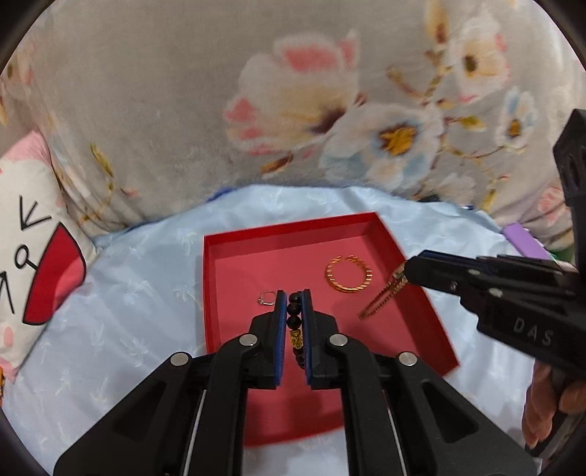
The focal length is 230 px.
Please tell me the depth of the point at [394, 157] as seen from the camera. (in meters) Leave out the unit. 0.332
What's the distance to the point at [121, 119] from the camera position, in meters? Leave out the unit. 0.213
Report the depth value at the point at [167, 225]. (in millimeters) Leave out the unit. 347
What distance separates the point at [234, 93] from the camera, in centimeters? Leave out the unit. 23.2
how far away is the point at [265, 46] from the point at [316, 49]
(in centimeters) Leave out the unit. 5.9
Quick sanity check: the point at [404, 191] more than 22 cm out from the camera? yes
